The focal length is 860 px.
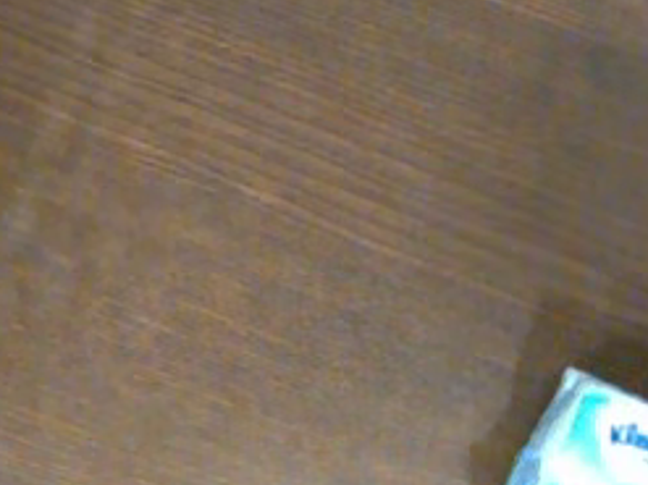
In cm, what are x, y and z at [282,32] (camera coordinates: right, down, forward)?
(-1.7, -8.1, 32.7)

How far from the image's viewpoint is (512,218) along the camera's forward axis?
0.333 m

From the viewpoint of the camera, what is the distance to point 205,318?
325 mm

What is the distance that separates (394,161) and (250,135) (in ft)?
0.184

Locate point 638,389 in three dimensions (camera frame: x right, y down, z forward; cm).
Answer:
(12.0, 5.6, 33.6)

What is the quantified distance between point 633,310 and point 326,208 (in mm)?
124

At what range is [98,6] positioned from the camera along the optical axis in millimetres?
322

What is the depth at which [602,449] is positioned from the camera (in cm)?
30.3

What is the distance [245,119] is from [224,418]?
4.53 inches

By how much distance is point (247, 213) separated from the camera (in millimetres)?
326

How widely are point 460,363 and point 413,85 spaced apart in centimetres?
10.8

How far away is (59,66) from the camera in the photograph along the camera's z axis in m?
0.321

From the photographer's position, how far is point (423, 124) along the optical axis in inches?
13.01

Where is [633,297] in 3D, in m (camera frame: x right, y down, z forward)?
(0.118, 0.021, 0.335)

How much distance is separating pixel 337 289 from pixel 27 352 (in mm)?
122

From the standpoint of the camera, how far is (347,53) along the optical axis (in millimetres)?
328

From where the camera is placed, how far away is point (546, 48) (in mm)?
333

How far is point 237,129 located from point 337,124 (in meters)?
0.038
